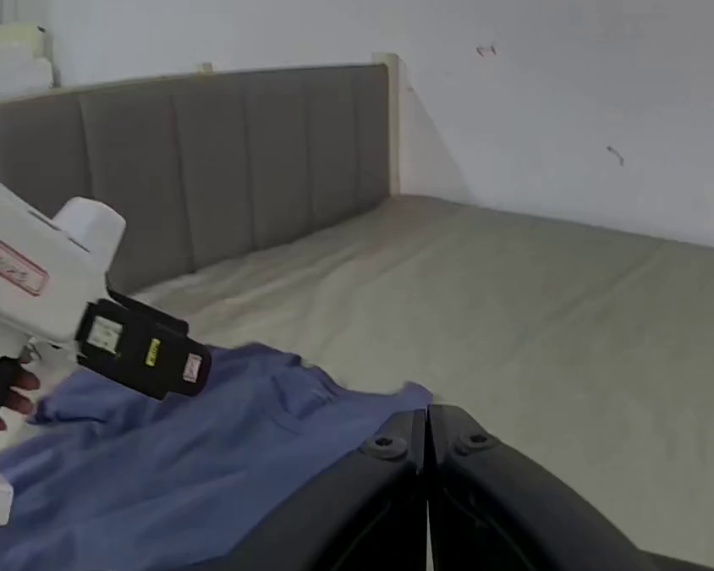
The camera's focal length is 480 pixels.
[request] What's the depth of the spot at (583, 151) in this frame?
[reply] 96.3 cm
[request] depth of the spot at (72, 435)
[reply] 45.9 cm
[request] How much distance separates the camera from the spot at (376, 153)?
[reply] 118.9 cm
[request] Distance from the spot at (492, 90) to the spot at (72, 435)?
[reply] 106.7 cm
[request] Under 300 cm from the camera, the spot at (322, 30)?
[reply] yes
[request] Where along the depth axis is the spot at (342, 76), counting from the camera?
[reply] 102.9 cm
